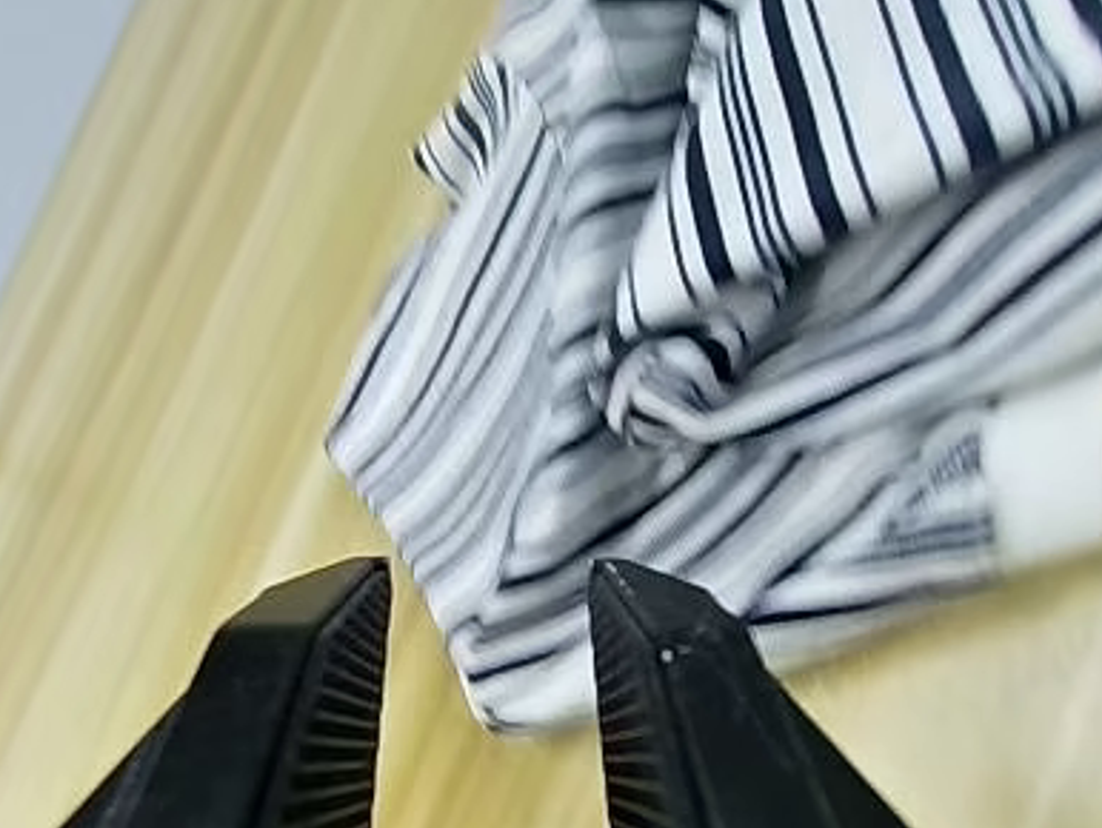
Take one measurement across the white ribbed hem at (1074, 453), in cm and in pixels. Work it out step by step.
Actual span ≈ 2.4 cm
Edges: (1060, 378), (1092, 546)
Apparent span = √((1092 − 1060)² + (546 − 378)²) = 171 px
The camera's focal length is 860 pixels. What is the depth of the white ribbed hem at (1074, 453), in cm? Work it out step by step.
Depth = focal length × actual span / apparent span = 860 × 2.4 / 171 = 12.1 cm
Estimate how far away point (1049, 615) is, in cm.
11.9
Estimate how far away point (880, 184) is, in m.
0.127
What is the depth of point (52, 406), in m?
0.525
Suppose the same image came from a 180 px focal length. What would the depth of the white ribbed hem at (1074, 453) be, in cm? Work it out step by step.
Depth = focal length × actual span / apparent span = 180 × 2.4 / 171 = 2.5 cm
